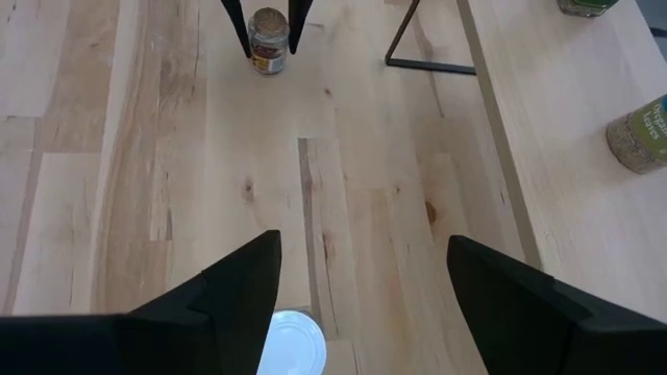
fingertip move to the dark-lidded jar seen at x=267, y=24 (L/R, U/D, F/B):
Left 76 mm, then up 91 mm, then forward 263 mm.
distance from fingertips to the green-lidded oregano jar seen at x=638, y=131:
236 mm.
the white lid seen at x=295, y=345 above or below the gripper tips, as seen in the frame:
Below.
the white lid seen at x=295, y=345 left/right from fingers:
Left 32 mm.
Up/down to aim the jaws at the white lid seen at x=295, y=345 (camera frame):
Down.
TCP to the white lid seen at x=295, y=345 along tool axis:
49 mm.
